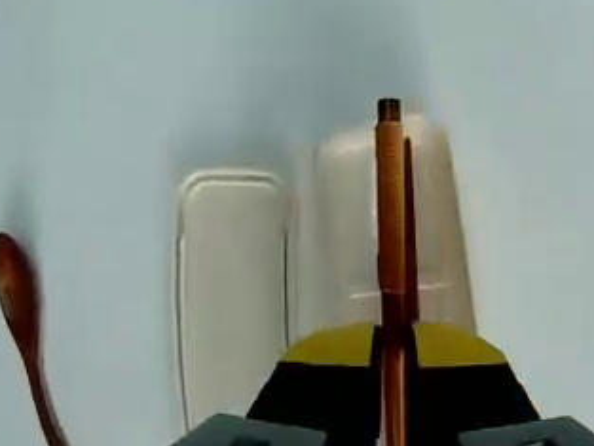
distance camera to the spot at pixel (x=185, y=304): 6.9 inches
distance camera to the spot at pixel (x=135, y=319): 7.2 inches
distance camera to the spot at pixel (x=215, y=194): 7.1 inches
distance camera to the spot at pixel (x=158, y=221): 7.3 inches
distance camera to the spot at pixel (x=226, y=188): 7.0 inches
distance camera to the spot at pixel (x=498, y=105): 6.2 inches
